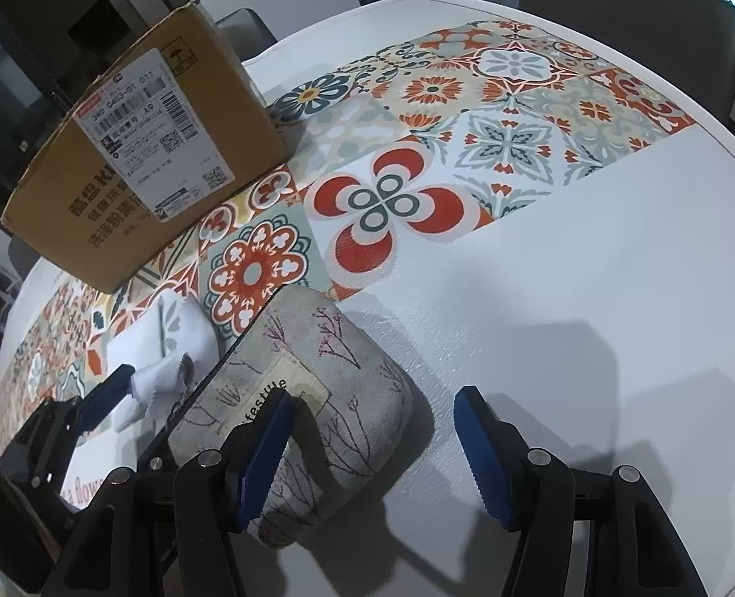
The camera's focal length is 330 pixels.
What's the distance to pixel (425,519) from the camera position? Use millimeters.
Around 110 millimeters.
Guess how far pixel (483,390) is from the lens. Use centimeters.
About 12.7 centimeters.
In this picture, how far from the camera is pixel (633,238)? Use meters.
The camera is 0.130 meters from pixel (633,238).
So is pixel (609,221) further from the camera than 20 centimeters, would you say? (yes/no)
no
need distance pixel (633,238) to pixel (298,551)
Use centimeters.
It's about 22.8 centimeters.
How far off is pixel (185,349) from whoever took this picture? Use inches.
It's roughly 6.5 inches from the lens.
